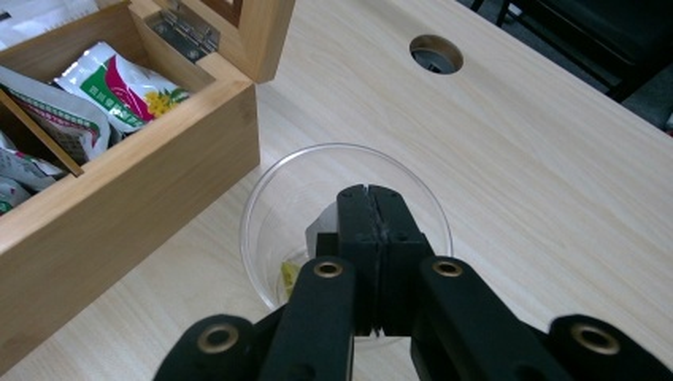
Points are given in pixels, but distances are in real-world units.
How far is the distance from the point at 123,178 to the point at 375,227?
0.104 meters

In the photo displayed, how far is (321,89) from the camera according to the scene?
26.5 cm

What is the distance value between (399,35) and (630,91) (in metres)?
0.779

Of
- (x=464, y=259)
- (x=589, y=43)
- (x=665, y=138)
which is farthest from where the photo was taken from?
(x=589, y=43)

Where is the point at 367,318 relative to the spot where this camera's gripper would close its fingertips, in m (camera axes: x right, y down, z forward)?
(-0.001, 0.022, -0.030)

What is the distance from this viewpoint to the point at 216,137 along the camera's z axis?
0.547 feet

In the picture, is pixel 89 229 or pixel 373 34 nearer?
pixel 89 229

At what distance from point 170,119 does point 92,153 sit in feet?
0.114

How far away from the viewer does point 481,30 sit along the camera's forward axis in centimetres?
33.2

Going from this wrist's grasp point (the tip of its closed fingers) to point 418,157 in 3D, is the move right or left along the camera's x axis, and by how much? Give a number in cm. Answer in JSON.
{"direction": "right", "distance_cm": 5.1}

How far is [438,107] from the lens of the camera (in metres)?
0.276

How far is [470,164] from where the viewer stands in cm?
25.4

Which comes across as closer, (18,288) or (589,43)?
(18,288)

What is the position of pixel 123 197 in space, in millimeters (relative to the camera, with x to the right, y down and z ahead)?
(-87, 3, 141)

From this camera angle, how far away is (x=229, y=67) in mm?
162

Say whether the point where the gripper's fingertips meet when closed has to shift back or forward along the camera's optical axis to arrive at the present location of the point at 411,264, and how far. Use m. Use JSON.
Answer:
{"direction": "back", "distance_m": 0.032}

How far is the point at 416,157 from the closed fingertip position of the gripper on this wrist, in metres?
0.150

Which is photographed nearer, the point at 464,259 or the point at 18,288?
the point at 18,288

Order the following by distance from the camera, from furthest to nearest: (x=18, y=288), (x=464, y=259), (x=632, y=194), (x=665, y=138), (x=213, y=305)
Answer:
(x=665, y=138), (x=632, y=194), (x=464, y=259), (x=213, y=305), (x=18, y=288)

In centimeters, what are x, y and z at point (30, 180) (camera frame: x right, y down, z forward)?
(-10.9, -0.4, 12.2)

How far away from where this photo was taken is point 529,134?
278mm

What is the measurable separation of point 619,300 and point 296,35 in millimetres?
303

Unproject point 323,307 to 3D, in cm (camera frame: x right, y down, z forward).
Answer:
(-0.2, 2.1, 6.1)

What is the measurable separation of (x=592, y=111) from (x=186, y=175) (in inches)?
13.24

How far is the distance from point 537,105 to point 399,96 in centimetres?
12.5

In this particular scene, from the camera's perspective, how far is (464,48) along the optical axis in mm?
315

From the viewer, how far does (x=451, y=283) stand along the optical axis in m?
0.067
